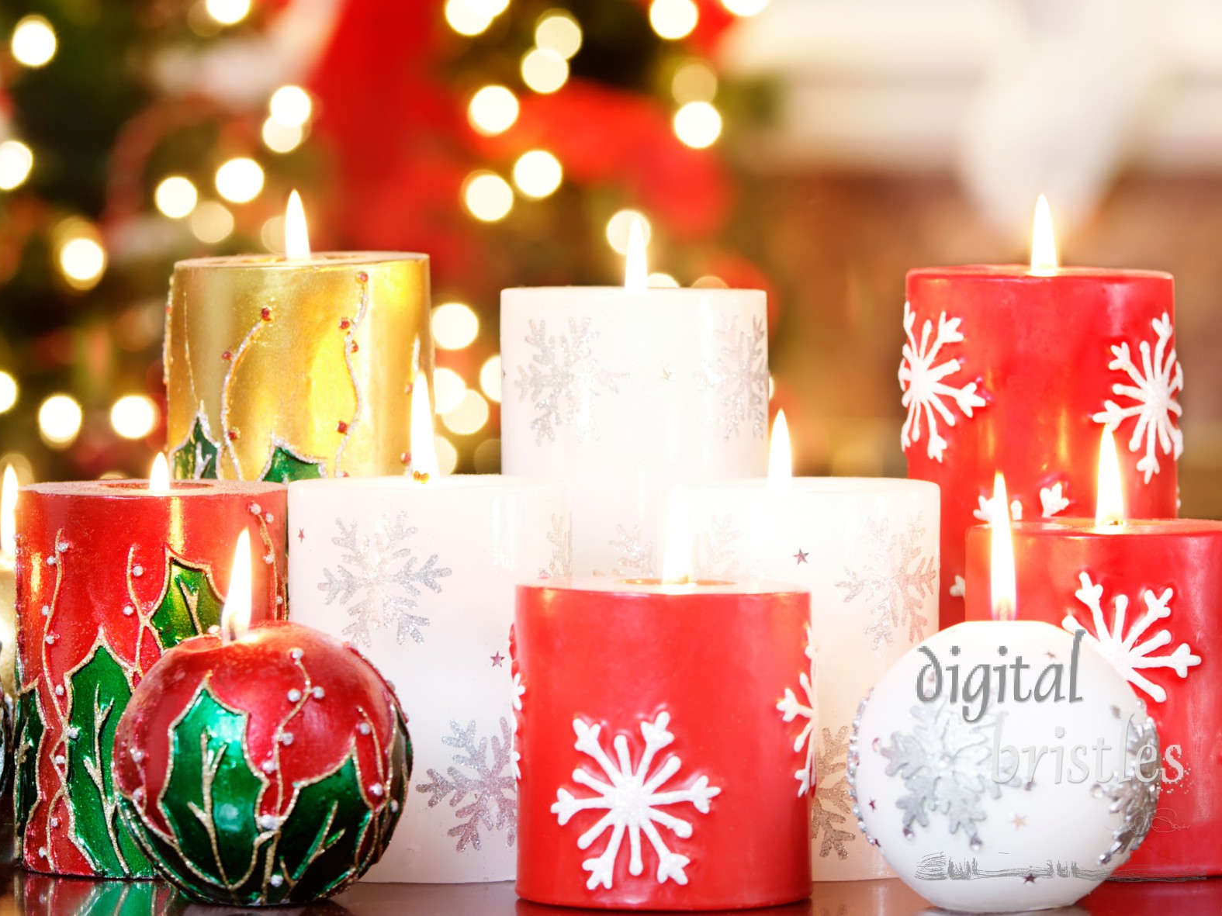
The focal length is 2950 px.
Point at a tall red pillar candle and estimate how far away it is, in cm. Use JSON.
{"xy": [114, 637], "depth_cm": 77.9}
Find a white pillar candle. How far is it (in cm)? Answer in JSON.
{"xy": [848, 603], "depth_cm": 77.4}
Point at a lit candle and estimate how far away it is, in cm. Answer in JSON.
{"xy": [434, 634], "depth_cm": 78.2}
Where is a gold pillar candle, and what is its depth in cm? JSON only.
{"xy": [295, 364], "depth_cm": 85.9}
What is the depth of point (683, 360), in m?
0.835
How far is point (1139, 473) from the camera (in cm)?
82.1
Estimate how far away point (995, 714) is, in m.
0.708
